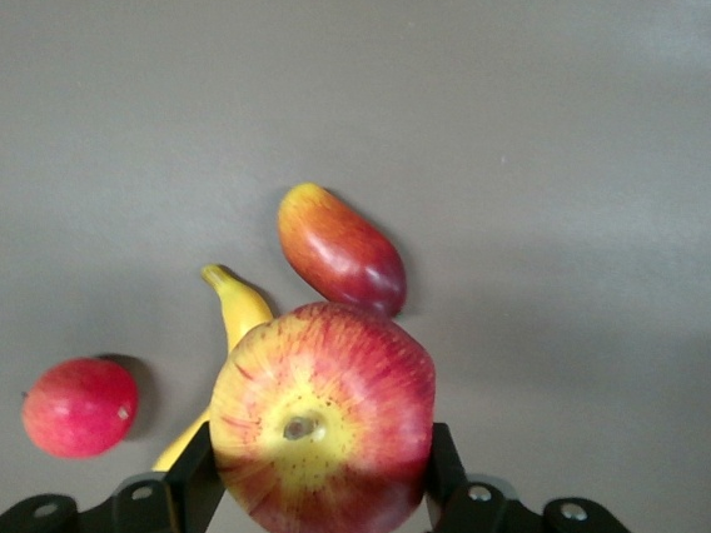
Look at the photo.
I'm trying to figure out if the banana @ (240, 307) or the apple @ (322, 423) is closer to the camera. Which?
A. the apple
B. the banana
A. the apple
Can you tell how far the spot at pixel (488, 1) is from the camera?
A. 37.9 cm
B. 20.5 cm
A. 37.9 cm
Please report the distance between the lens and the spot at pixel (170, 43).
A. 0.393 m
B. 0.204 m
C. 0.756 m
A. 0.393 m
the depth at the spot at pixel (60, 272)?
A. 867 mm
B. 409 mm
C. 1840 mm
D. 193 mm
B. 409 mm
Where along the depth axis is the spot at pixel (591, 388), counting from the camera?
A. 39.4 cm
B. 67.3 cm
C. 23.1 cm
A. 39.4 cm
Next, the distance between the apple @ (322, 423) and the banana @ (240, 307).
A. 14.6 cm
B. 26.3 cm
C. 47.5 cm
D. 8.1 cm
B. 26.3 cm
